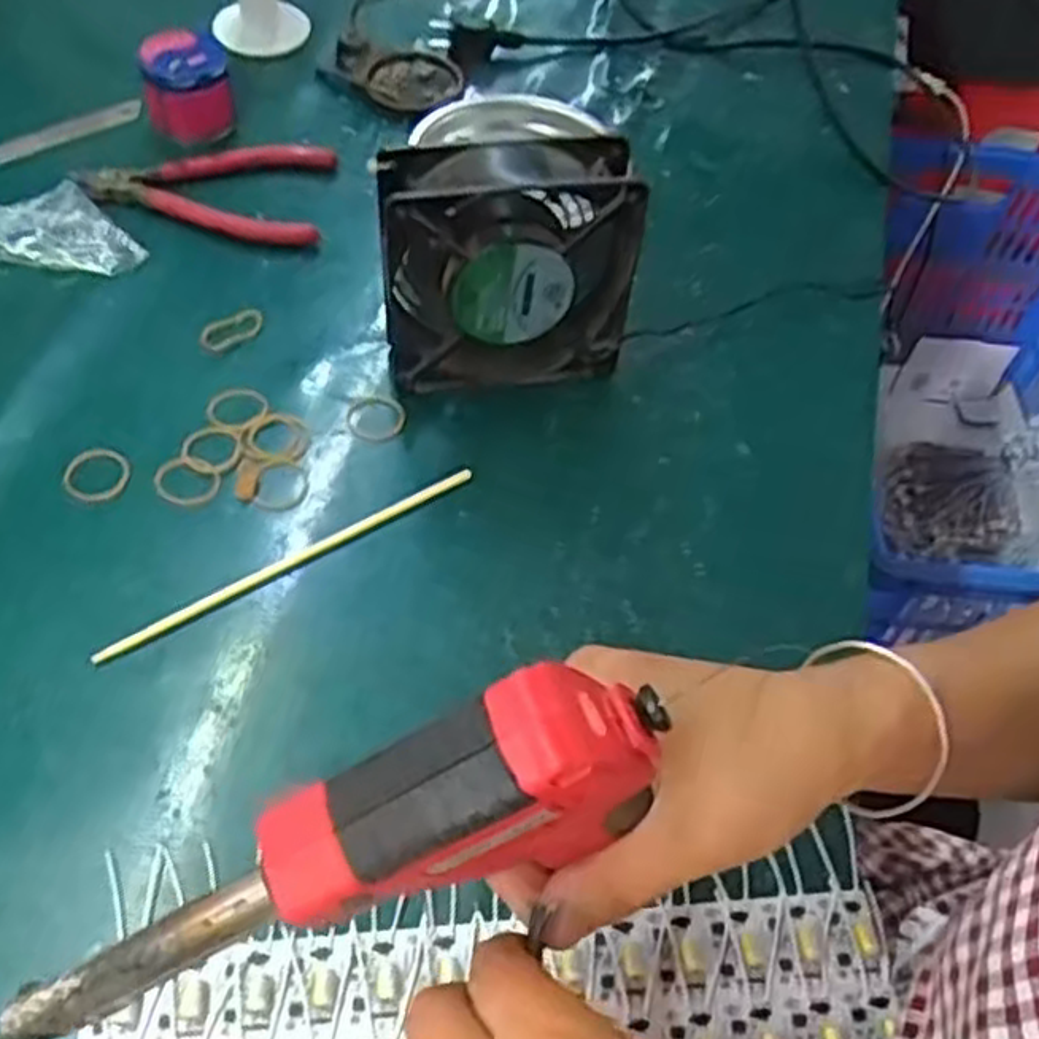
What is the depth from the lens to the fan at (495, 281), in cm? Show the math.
Opposite edges: (379, 235), (644, 235)
Actual size across the line of sight ≈ 13.2 cm
Apparent size = 644 − 379 = 265 px
Focal length ≈ 1030 px
Distance = focal length × actual size / apparent size = 1030 × 13.2 / 265 = 51.3 cm
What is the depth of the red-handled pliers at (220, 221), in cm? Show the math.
Opposite edges: (82, 172), (333, 172)
Actual size across the line of sight ≈ 15.1 cm
Apparent size = 333 − 82 = 251 px
Distance = focal length × actual size / apparent size = 1030 × 15.1 / 251 = 62.0 cm
